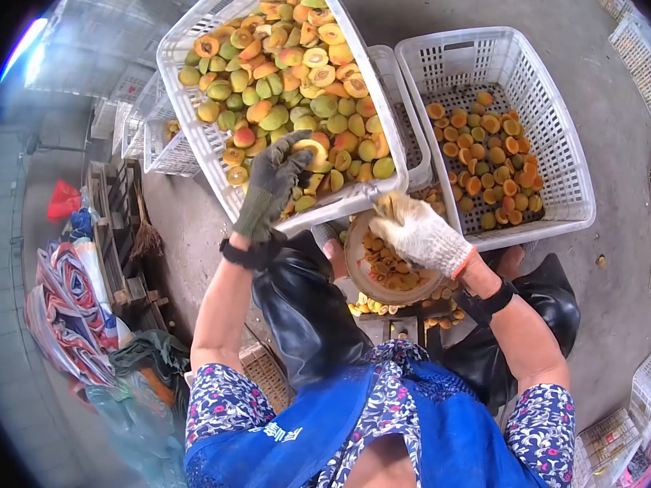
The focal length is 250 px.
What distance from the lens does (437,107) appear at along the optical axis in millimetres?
627

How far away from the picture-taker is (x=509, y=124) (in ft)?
1.701

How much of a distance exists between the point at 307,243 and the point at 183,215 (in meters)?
0.929

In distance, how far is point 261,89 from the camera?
1.389 ft

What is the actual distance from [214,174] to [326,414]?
1.481ft

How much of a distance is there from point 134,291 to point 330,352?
4.717 ft

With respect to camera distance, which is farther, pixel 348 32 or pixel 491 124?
pixel 491 124

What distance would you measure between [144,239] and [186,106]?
124.9 centimetres

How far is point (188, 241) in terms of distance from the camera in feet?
3.836

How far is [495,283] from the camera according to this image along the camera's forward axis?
0.782 ft

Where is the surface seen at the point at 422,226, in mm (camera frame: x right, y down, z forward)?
(110, -21, 272)

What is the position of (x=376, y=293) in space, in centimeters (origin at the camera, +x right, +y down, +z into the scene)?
(12.4, 12.2, 60.2)

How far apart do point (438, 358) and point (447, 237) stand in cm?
26.4

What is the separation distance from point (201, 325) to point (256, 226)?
15.9 cm

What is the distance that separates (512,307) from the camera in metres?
0.224

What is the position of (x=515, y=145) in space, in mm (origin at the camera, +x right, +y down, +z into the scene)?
(538, -291, 526)

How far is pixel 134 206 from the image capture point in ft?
4.800

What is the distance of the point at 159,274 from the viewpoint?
4.268 ft

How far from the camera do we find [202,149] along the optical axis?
432 millimetres
